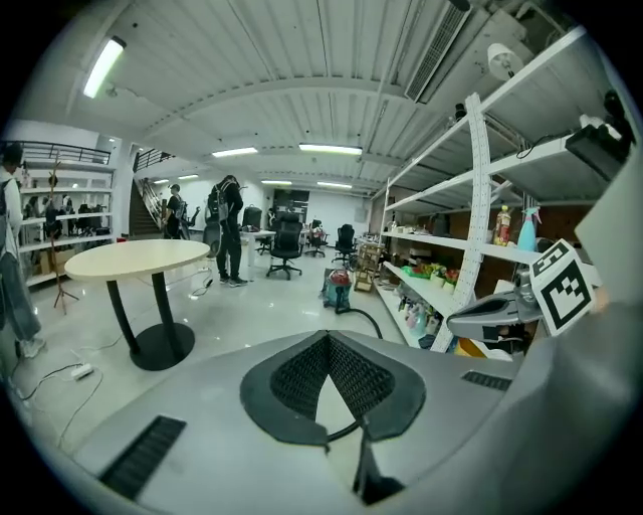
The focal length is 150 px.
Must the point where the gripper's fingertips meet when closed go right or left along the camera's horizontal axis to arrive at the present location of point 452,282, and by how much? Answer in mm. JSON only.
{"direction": "right", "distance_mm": 1014}

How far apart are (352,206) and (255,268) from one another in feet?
13.003

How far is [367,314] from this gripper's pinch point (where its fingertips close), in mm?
1720

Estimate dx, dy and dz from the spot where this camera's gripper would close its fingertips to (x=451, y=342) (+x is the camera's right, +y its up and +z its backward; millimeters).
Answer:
(734, -451, -572)

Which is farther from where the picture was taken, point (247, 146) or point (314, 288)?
point (247, 146)

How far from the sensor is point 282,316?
149.5 centimetres

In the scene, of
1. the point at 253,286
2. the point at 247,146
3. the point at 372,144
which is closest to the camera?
the point at 253,286

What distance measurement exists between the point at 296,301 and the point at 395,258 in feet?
4.488

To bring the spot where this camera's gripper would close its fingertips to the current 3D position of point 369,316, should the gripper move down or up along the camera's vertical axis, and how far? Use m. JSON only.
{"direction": "down", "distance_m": 0.608}

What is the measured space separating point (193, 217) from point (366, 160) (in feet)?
19.473

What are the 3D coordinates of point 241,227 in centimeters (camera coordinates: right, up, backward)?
(-129.1, 45.3, -214.3)

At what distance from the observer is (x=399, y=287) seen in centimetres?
207.1

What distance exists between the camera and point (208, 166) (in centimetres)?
401.1

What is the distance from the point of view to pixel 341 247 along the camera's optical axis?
13.959ft

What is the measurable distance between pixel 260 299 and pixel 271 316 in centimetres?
40.1

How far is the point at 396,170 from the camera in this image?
150.59 inches

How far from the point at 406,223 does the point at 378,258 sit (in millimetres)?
1199

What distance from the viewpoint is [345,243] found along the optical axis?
4.530 meters

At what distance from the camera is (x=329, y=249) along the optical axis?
599.8 cm

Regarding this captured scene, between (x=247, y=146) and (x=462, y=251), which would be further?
(x=247, y=146)

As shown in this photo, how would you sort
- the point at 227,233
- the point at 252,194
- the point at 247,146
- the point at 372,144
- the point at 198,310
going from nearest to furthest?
the point at 198,310, the point at 227,233, the point at 372,144, the point at 247,146, the point at 252,194

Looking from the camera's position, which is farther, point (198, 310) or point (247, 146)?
point (247, 146)

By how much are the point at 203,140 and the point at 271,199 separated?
3363 millimetres

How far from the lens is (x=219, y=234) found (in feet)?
5.515

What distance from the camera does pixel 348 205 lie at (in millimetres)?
5338

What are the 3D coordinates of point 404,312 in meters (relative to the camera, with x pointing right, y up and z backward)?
(0.839, -0.590, -1.485)

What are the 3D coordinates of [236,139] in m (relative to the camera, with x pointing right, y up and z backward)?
(-2.100, 2.777, -2.754)
